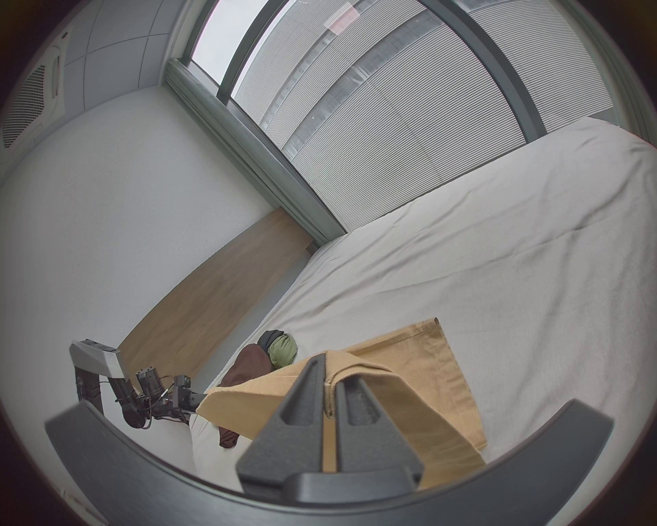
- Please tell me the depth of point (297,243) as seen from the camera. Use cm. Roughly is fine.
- Roughly 136cm from the viewpoint.
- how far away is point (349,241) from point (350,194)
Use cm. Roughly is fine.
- Somewhere around 37cm.
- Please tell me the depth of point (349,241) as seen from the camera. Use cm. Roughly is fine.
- Maybe 106cm.
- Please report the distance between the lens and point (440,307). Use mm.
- Approximately 300mm.
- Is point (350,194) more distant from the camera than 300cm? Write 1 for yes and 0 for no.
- 0
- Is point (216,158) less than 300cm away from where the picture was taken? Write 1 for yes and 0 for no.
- 1
